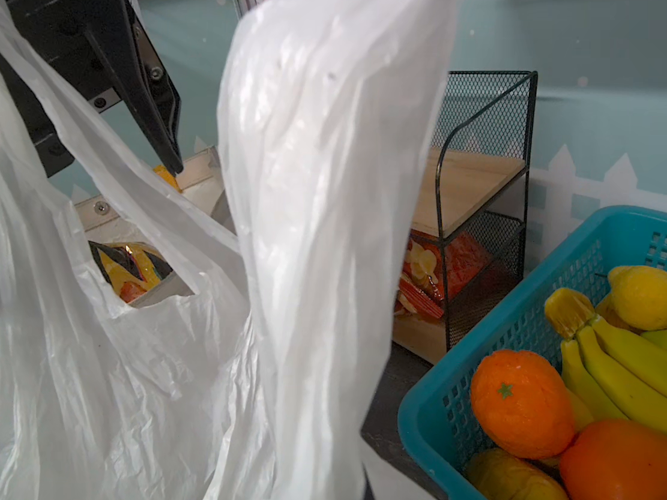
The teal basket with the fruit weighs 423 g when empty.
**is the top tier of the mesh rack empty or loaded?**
The part of the top tier that's in view looks empty.

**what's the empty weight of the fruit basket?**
423 g

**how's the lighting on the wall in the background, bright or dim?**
Fairly dim and soft

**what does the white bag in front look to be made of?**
It looks like thin, crinkly plastic.

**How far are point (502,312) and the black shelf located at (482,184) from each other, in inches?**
Point (502,312) and the black shelf located at (482,184) are 4.7 in apart.

